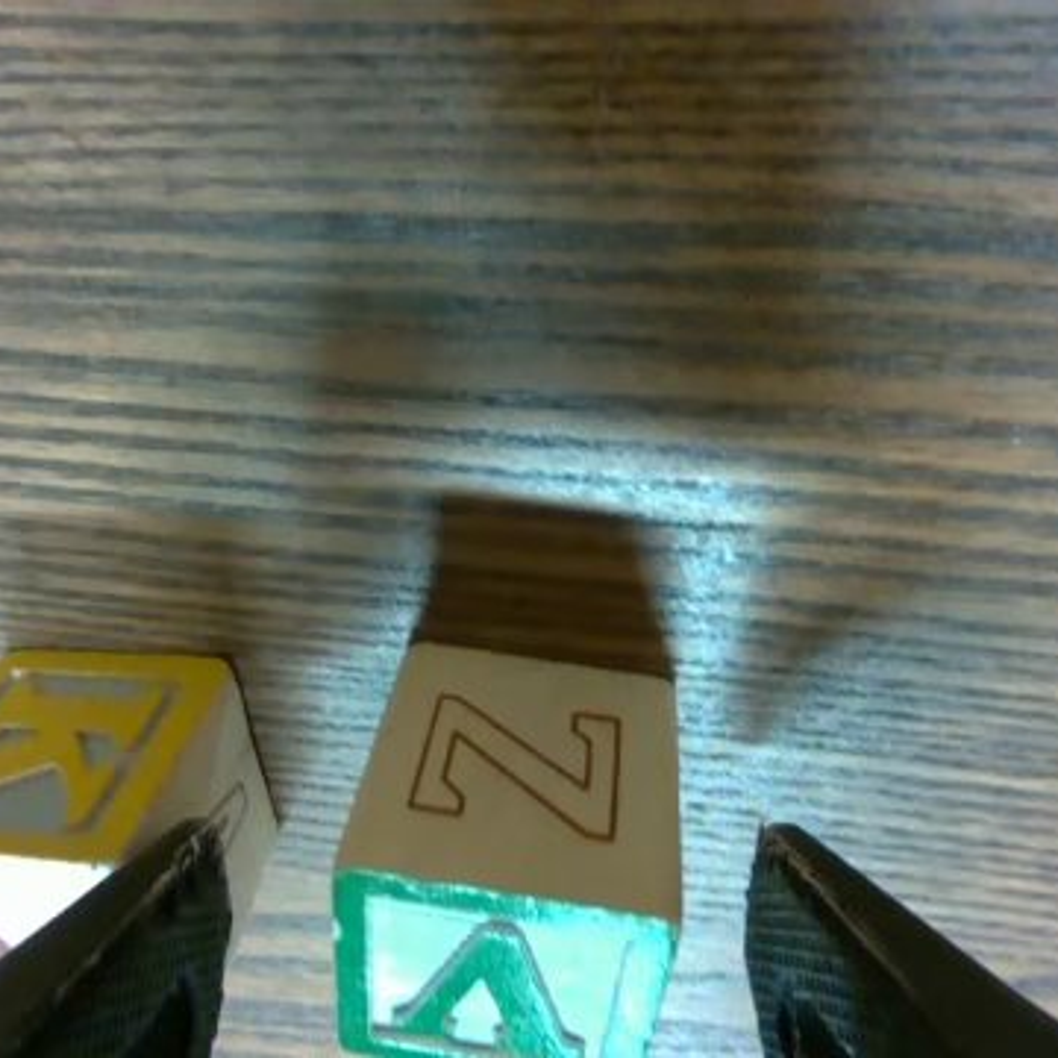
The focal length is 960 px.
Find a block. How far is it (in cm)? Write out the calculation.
Pixel: (506, 865)
Edges: (339, 848), (677, 852)
Size in pixels = √((677 − 339)² + (852 − 848)²) = 338 px
Physical size ≈ 2.9 cm
Depth = focal length × physical size / size in pixels = 960 × 2.9 / 338 = 8.2 cm
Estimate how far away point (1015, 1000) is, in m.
0.06
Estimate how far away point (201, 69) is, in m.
0.08
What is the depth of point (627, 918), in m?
0.08
